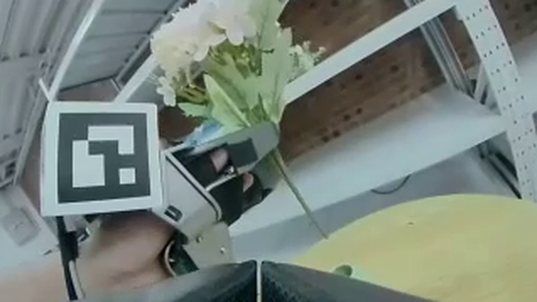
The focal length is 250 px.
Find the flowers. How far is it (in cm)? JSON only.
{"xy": [222, 61], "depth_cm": 21.5}
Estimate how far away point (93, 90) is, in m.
2.133
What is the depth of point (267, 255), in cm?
155.0
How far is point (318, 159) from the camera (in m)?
1.389
